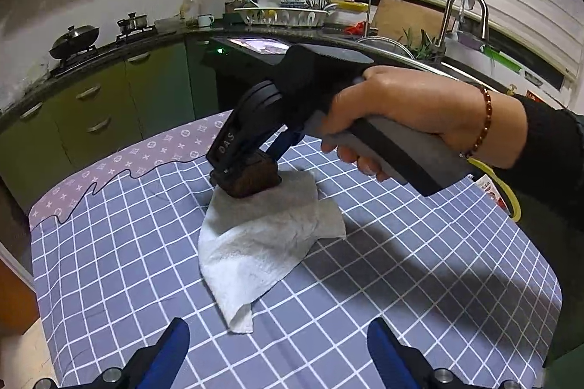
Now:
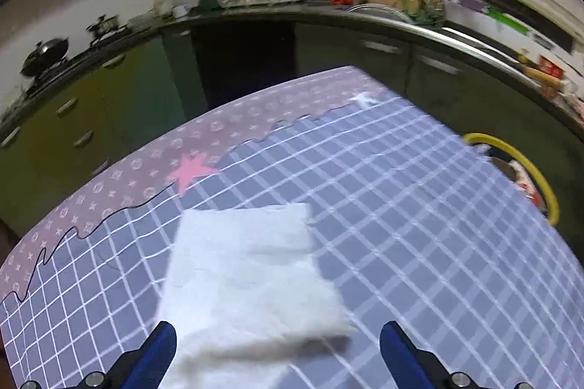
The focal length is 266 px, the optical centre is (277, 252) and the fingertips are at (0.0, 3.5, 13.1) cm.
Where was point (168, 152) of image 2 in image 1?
[211, 129]
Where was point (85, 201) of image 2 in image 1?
[138, 152]
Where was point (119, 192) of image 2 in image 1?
[170, 150]
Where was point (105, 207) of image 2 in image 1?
[157, 158]
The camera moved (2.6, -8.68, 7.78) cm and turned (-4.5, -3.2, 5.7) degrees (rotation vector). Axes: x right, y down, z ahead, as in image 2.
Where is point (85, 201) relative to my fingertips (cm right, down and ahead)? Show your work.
Match in image 1: (138, 152)
Lens distortion: too large to triangulate
Estimated depth ≈ 23.6 cm
Right of the camera ≈ -21.6 cm
Down from the camera ≈ -5.8 cm
Offset = (right, down, depth) − fingertips = (-21.6, -5.8, 23.6) − (0.0, 3.5, 13.1) = (-21.6, -9.3, 10.5) cm
Is that point where the fingertips would close? no
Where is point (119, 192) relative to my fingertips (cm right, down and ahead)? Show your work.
Match in image 1: (170, 150)
Lens distortion: too large to triangulate
Estimated depth ≈ 24.4 cm
Right of the camera ≈ -17.0 cm
Down from the camera ≈ -6.5 cm
Offset = (right, down, depth) − fingertips = (-17.0, -6.5, 24.4) − (0.0, 3.5, 13.1) = (-17.0, -10.0, 11.3) cm
Is that point where the fingertips would close? no
